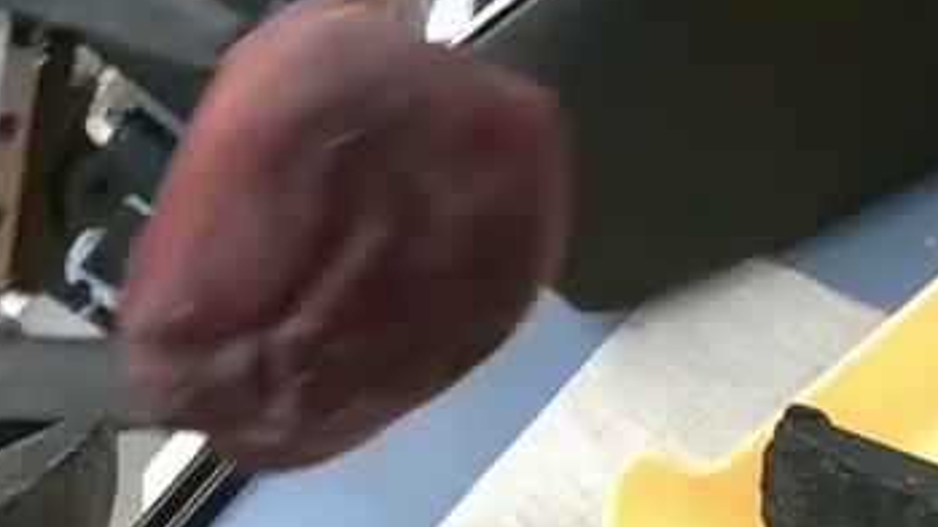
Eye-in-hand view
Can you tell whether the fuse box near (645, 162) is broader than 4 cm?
I can't tell, because I don't see any fuse box.
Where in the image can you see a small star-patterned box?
I can't find the small star-patterned box in this picture.
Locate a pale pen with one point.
There isn't a pale pen in this view.
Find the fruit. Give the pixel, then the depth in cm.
(345, 240), 11.8 cm
